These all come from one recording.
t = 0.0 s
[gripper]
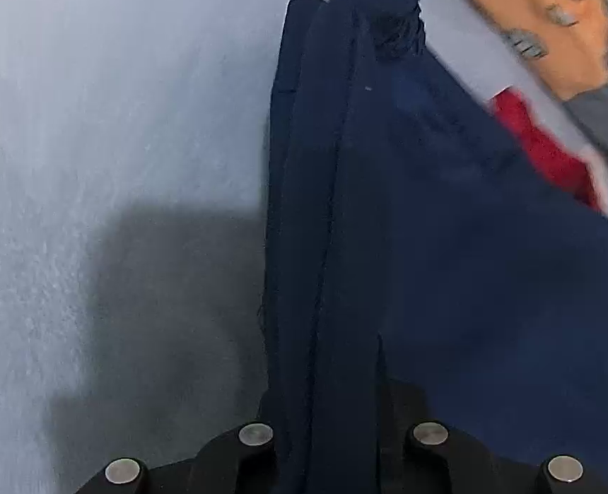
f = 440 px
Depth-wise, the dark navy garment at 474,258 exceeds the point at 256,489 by fourteen centimetres.
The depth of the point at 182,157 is seventeen centimetres.
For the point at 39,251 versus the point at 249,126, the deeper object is the point at 249,126.
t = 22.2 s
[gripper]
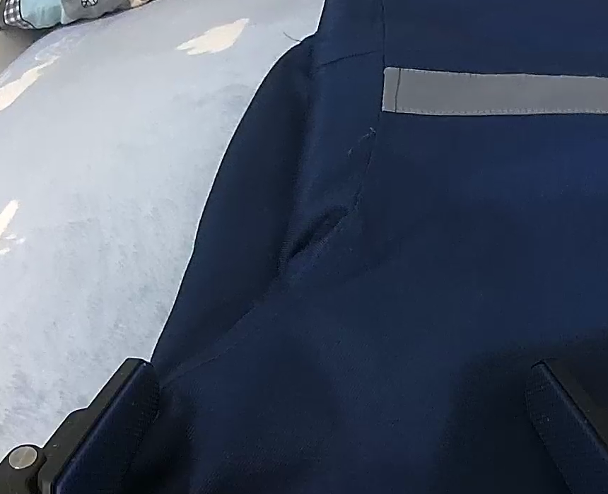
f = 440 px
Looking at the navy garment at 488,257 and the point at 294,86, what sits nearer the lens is the navy garment at 488,257.
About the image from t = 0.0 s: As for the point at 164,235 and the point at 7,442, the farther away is the point at 164,235.
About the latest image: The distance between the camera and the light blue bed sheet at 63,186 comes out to twenty-nine centimetres.
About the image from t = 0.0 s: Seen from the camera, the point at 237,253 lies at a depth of seventeen centimetres.
